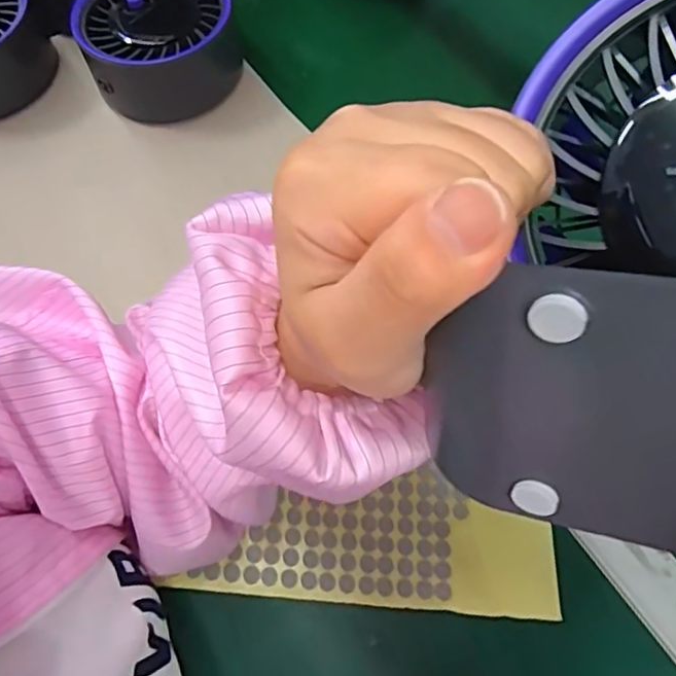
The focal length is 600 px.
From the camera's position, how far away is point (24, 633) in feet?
0.733

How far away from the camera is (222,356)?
187mm

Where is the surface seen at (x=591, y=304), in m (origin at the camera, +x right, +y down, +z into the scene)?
(0.046, -0.007, 0.112)

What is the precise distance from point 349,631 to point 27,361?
24.5 centimetres

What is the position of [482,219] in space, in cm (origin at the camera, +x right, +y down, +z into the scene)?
(2.5, -2.1, 10.3)

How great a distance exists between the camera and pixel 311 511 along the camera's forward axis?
1.329 feet

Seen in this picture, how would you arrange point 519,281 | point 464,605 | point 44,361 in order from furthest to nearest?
point 464,605, point 44,361, point 519,281

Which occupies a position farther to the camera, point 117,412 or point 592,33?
point 117,412

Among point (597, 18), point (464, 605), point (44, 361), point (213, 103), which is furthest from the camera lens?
point (213, 103)

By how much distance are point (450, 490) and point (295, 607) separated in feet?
0.391

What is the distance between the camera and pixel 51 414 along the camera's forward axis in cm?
26.6

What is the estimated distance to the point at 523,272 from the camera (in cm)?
11.3

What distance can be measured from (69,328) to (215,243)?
16.2cm

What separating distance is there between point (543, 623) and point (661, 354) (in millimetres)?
316

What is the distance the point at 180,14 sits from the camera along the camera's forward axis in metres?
0.506

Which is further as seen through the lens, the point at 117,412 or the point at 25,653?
the point at 117,412

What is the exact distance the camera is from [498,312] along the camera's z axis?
4.64 inches

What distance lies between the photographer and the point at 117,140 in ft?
1.842

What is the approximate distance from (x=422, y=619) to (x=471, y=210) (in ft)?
1.104

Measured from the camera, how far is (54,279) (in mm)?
307

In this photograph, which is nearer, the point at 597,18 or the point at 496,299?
the point at 496,299

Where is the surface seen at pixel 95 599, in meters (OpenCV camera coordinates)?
(-0.100, 0.105, 0.262)

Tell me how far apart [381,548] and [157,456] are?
16.4cm
